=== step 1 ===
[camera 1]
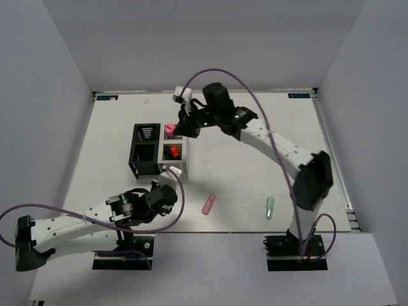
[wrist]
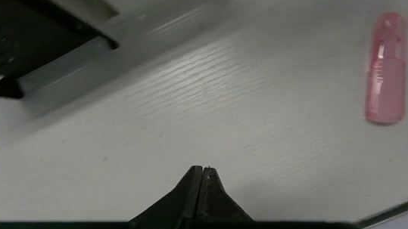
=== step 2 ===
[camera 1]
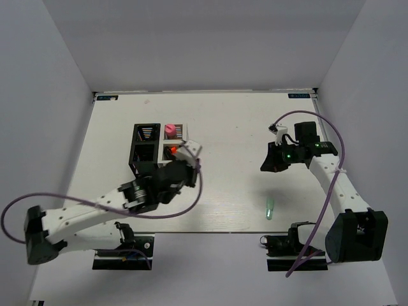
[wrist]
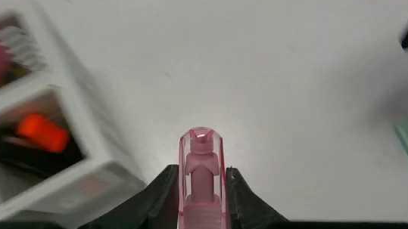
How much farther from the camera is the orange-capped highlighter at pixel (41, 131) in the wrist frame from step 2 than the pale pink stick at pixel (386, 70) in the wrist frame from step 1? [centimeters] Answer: 3.5 cm
